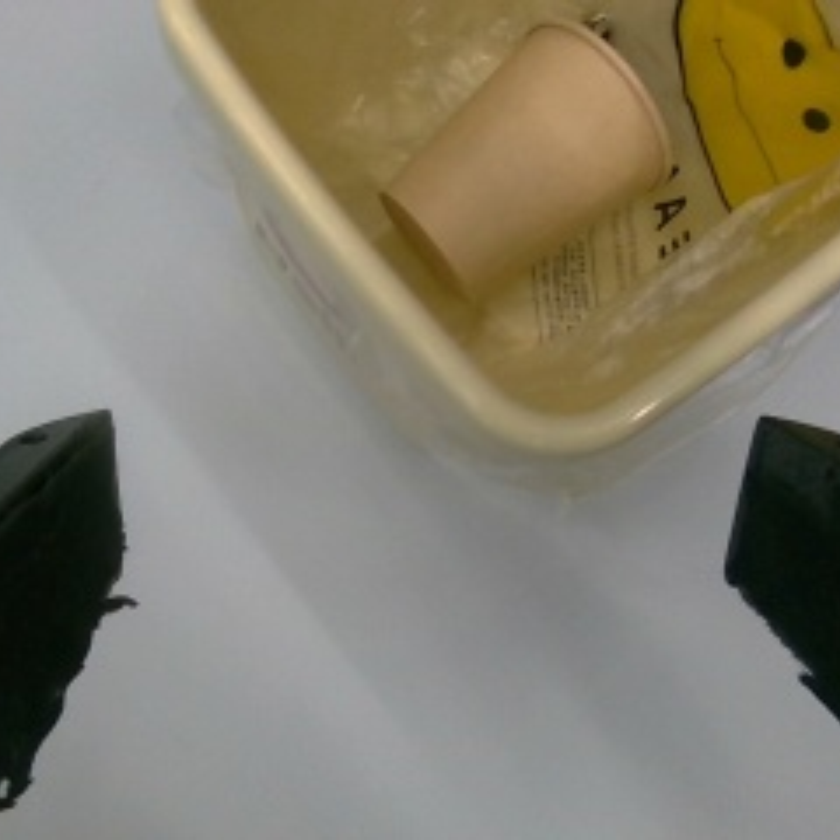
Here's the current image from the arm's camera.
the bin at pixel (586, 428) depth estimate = 158 millimetres
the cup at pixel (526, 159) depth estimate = 249 millimetres
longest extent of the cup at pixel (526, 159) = 83 millimetres
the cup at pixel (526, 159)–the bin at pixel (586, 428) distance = 126 millimetres
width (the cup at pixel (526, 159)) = 57 millimetres
